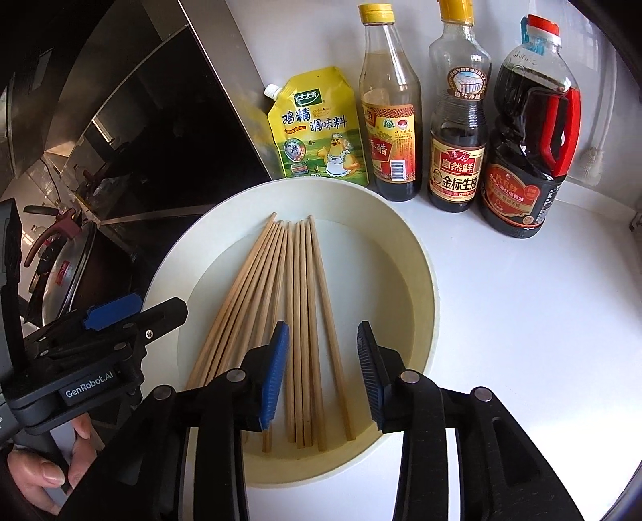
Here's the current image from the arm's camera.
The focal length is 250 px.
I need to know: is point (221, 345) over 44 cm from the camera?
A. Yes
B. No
B. No
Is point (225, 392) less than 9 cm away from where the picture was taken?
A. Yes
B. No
A. Yes
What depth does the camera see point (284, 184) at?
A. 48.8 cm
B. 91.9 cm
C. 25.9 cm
C. 25.9 cm
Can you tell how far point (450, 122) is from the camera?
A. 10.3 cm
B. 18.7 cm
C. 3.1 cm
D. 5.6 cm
B. 18.7 cm
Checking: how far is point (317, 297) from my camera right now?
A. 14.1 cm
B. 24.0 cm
B. 24.0 cm
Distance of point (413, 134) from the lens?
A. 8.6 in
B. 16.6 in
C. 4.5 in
A. 8.6 in
